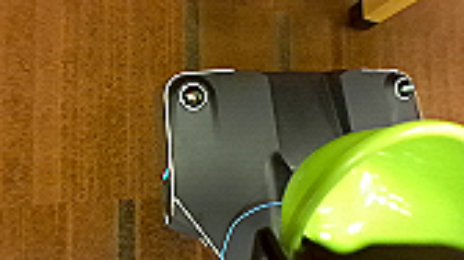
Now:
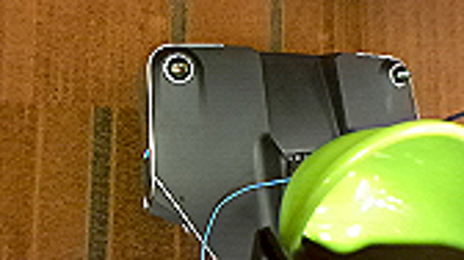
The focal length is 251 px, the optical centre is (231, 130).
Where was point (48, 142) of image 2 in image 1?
[77, 240]
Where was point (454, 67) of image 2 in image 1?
out of view
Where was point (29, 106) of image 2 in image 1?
[58, 207]
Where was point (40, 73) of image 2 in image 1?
[67, 174]
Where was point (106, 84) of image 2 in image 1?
[128, 178]
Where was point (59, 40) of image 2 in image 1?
[83, 140]
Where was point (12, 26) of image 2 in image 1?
[40, 133]
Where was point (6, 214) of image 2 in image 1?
out of view
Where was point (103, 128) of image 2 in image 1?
[127, 221]
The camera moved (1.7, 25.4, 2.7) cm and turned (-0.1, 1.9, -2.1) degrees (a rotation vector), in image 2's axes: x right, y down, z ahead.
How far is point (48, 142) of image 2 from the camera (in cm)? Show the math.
Same point in image 1: (77, 240)
Lens distortion: small
With the camera's turn undone = (77, 240) rotated by (0.1, -1.9, 2.1) degrees = (61, 236)
Shift in y = 236 - 142 = 94 px
Pixels from centre = 236 - 130 = 106 px
Depth = (focal length * move down - pixels from centre * move ahead) / shift = (251 * 25.4 - 106 * 2.7) / 94 = (6375.4 - 286.2) / 94 = 6089.2 / 94 = 64.8 cm
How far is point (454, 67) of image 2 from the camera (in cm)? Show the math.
Same point in image 1: out of view, so can't triangulate
Depth by eye ~ 113.8 cm
